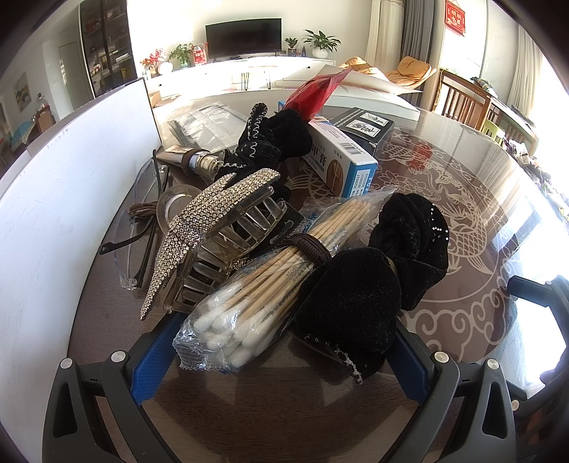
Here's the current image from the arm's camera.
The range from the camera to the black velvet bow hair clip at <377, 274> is 8.4 cm.
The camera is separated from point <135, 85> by 15.2 cm.
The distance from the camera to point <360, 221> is 12.1 cm.
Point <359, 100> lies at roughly 30.9 cm from the camera.
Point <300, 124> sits 14.8 cm from the camera.
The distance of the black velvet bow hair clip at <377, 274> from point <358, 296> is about 1.3 cm.
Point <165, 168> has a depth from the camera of 19.2 cm.
